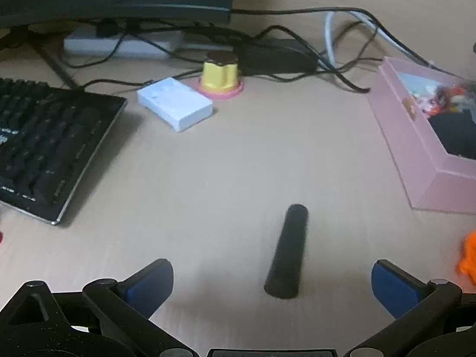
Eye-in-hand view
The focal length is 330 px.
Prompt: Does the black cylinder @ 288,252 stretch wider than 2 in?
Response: nope

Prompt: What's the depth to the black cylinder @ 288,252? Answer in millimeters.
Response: That's 224 mm.

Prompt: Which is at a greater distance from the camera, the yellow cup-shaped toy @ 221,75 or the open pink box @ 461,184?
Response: It's the yellow cup-shaped toy.

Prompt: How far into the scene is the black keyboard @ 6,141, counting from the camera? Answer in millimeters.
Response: Depth: 228 mm.

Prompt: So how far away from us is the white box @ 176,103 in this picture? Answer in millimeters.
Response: The white box @ 176,103 sits about 319 mm away.

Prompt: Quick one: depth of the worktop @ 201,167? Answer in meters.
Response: The depth is 0.286 m.

